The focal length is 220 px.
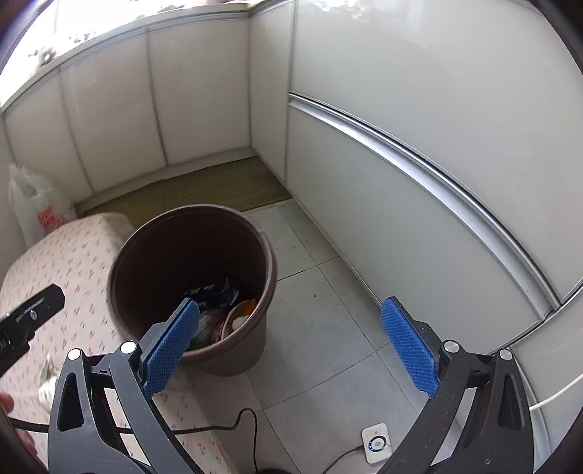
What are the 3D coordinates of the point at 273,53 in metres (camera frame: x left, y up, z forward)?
(0.058, 0.566, 0.517)

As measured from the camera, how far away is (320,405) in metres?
0.378

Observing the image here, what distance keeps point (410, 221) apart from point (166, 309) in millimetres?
482

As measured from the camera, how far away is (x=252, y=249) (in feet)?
1.154

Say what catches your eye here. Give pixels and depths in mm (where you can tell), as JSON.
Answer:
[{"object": "black cable", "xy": [255, 429]}, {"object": "paper bowl", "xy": [237, 317], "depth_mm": 424}, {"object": "tiled floor", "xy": [321, 328], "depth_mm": 506}]

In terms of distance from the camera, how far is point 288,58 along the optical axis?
458mm

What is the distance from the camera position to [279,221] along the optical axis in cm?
75.6

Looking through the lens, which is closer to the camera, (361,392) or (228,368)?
(228,368)

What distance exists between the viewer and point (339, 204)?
1.628 ft

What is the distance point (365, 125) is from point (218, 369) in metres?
0.489

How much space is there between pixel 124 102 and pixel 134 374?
962 millimetres

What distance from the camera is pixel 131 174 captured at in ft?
2.567

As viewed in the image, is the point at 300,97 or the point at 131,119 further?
the point at 131,119

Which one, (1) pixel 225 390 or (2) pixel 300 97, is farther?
(2) pixel 300 97

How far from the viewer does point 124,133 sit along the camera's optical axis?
2.119ft

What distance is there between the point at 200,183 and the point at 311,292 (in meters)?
0.672

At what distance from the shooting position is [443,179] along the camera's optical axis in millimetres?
237

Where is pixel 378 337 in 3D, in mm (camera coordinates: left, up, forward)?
(-213, -244, 488)
